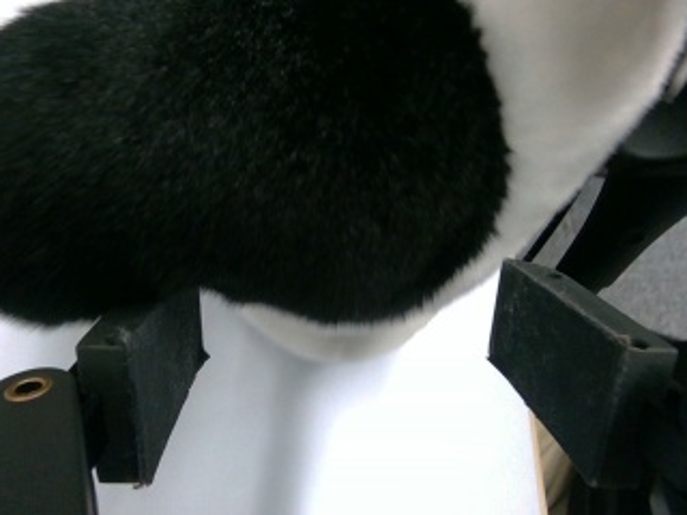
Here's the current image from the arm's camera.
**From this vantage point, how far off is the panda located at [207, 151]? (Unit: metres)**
0.090

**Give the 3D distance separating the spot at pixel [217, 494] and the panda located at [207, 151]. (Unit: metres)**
0.160

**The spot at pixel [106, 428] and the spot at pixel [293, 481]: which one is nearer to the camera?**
spot at pixel [106, 428]

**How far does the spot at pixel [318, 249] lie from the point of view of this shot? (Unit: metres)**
0.099

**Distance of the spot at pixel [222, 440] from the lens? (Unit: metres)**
0.201

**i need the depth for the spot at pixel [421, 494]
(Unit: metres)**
0.208

